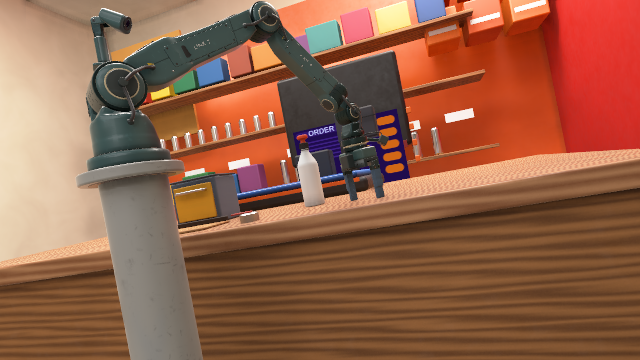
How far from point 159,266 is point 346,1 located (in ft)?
10.024

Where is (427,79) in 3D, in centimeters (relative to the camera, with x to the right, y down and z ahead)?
(83.7, -78.2, 308.5)

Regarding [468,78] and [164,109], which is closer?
[468,78]

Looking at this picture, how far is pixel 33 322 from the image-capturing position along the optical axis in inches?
47.54

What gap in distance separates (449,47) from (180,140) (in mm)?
2460

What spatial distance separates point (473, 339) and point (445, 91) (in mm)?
2498

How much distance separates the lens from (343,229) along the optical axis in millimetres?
893

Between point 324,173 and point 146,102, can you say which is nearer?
point 324,173

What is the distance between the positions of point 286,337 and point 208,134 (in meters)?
2.908

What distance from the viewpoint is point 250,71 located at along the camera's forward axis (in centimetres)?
298.0

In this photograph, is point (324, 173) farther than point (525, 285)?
Yes

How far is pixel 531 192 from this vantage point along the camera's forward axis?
78.7 centimetres

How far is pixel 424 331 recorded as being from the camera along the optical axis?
0.895m

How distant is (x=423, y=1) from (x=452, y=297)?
2.301m

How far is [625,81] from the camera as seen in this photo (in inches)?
73.52

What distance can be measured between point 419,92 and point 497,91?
0.648m

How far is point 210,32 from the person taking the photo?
32.02 inches

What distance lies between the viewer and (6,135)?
10.227ft

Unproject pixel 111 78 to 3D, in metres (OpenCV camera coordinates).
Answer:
(-0.352, -0.171, 0.669)

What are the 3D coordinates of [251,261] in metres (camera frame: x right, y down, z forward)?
(-0.173, 0.206, 1.002)

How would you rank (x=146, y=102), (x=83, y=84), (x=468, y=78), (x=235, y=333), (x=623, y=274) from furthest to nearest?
(x=83, y=84) > (x=146, y=102) > (x=468, y=78) > (x=235, y=333) > (x=623, y=274)

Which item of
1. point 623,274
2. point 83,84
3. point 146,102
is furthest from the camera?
point 83,84

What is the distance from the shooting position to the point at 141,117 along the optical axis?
687 mm
